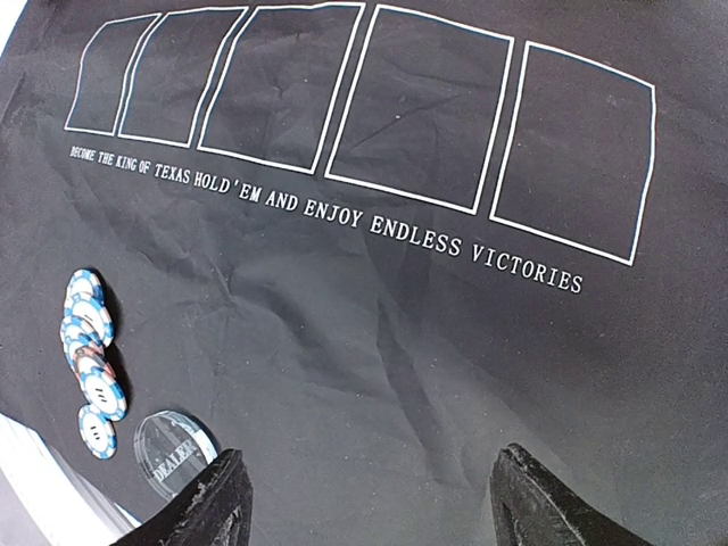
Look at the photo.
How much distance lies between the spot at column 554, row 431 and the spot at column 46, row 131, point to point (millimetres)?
about 405 millimetres
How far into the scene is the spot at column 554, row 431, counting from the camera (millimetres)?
about 151 millimetres
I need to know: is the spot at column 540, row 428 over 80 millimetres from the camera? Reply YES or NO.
YES
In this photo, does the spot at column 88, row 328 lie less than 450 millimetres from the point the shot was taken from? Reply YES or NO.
YES
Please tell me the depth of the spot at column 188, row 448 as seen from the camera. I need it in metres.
about 0.185 metres
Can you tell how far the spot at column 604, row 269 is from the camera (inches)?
about 5.8 inches
